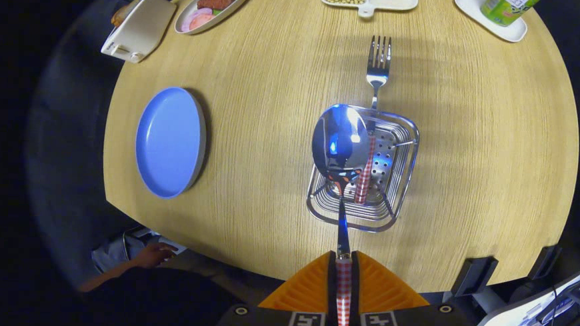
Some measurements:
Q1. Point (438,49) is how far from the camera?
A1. 20.0 cm

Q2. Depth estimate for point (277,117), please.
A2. 28.4 cm

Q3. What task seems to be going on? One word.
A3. Tidying

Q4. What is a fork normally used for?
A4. A fork is normally used for picking up and eating food.

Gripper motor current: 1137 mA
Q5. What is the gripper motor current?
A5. The gripper motor current is 1137 mA.

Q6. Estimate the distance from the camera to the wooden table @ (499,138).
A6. 17.6 cm

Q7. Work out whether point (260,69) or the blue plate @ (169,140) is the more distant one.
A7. The blue plate @ (169,140)

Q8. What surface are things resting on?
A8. A light wooden table

